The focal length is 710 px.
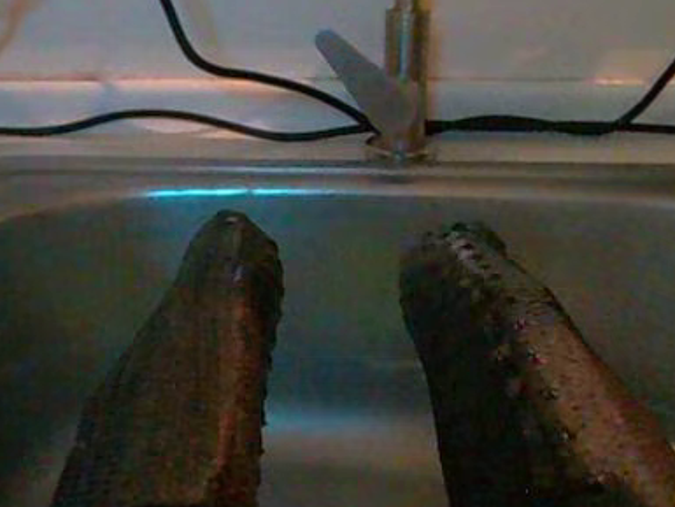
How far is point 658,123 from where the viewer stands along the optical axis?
0.47m

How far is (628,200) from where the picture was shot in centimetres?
39.3

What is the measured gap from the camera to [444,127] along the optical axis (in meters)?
0.47

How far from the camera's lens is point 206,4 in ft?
1.45

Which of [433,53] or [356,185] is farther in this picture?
[433,53]

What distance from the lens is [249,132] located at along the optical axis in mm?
461

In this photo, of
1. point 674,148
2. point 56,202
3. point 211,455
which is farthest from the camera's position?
point 674,148

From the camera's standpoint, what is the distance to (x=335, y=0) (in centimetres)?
43.7

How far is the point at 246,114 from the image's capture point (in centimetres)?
46.5

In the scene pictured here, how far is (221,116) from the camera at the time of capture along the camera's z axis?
46.7 centimetres

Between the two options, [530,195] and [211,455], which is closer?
[211,455]

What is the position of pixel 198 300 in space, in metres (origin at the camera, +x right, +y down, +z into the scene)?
(-0.015, 0.005, 0.076)

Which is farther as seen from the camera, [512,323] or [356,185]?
[356,185]

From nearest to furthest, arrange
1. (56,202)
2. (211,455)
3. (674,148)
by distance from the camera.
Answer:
(211,455) < (56,202) < (674,148)

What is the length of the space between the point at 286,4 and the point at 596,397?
417 mm

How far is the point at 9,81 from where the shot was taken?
47.4 centimetres

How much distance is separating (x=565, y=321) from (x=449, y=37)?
41.1 centimetres

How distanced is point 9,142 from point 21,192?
91 millimetres

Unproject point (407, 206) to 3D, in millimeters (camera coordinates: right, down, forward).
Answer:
(39, -28, 401)

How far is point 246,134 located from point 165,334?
0.40 m

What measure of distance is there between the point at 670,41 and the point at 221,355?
0.47 meters

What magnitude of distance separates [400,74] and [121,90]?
0.646 ft

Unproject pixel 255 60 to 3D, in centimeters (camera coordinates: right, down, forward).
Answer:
(-5.6, -13.0, 45.9)
